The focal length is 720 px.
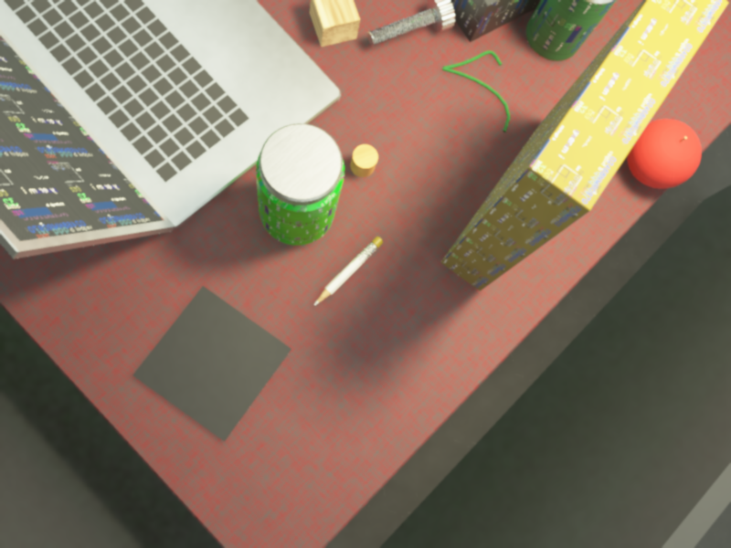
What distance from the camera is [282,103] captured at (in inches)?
30.34

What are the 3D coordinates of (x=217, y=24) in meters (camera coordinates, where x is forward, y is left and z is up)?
(0.782, 0.160, 0.270)

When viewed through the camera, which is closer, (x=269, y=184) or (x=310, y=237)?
(x=269, y=184)

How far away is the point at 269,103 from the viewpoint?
2.523ft

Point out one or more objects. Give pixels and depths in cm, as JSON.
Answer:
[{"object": "block", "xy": [334, 20], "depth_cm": 77.0}, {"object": "tile", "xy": [212, 363], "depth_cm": 71.1}, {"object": "box", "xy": [583, 138], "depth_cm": 50.6}]

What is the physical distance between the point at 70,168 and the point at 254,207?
18.2 cm

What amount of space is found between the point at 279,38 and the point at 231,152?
0.141m

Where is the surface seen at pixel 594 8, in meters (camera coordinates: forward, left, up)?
(0.729, -0.231, 0.267)

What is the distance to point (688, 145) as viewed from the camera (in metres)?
0.754

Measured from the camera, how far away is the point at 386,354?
0.736m

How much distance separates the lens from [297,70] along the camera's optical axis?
78.1cm

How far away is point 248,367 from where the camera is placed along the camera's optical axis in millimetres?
714

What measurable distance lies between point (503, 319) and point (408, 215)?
0.486 feet

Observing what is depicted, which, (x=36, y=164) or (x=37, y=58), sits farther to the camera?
(x=37, y=58)

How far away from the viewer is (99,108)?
74.6 centimetres

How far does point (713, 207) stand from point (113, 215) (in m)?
1.260

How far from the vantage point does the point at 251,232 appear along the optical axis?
29.44 inches

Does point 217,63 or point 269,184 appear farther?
point 217,63
